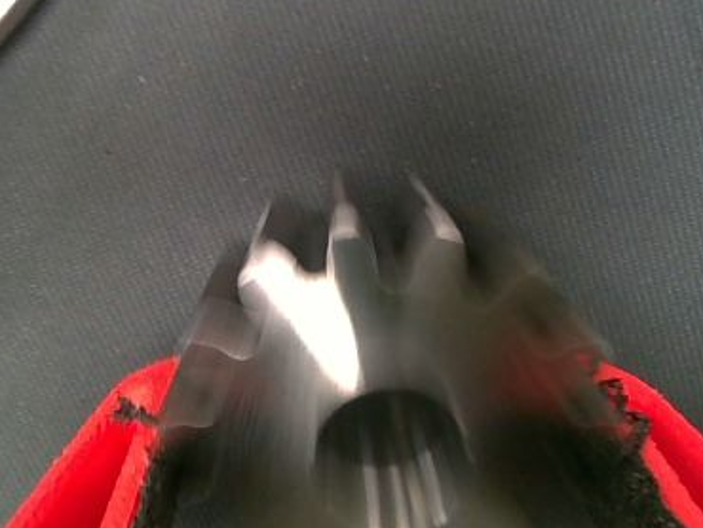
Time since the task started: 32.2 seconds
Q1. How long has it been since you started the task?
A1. It has been 32.2 seconds since the task started.

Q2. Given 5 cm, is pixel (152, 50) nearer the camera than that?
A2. no

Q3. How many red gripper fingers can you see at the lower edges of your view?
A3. There are two red gripper fingers.

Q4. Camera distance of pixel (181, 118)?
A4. approx. 10 cm

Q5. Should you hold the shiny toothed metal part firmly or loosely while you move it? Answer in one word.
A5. Firmly

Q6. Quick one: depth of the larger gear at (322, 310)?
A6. approx. 7 cm

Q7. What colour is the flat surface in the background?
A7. The surface is dark grey.

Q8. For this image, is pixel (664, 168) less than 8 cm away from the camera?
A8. no

